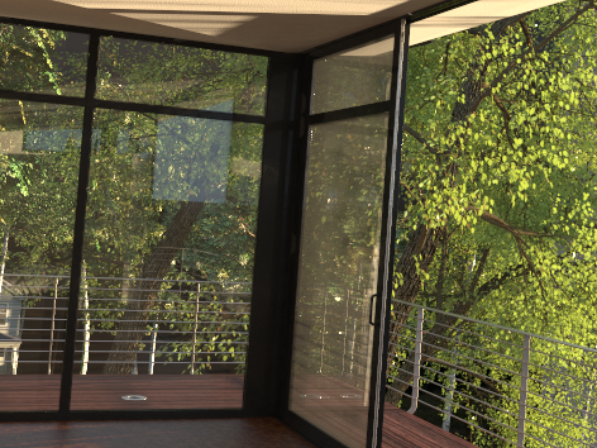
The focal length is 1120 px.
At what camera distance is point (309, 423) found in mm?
7050

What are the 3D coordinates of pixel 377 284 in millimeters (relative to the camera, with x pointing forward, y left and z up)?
(6062, -425, -324)

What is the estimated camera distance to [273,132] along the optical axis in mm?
7743

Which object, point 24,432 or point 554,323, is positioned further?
point 554,323

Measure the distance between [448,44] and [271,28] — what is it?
9470mm

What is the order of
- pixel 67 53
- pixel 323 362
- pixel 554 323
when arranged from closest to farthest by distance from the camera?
pixel 323 362
pixel 67 53
pixel 554 323

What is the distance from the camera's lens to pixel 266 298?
777cm

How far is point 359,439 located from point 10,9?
9.62ft

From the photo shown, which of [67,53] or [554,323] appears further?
[554,323]

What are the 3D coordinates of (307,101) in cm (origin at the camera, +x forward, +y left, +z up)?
(753, -6, 82)

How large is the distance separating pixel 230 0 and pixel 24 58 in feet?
8.69

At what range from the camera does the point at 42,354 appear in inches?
291

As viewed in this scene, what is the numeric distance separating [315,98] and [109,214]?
151 centimetres

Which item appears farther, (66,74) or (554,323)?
(554,323)

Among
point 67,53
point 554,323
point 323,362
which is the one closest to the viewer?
point 323,362

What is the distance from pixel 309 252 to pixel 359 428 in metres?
1.46

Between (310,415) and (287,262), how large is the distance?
1.19m

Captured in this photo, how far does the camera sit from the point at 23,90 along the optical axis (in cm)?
729

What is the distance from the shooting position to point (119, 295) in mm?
7500

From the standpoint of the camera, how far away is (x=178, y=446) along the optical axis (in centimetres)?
679

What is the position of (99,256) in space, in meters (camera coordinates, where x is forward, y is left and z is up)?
(7.46, 1.25, -0.20)

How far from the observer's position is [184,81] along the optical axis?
24.8 feet

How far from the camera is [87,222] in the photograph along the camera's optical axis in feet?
24.4
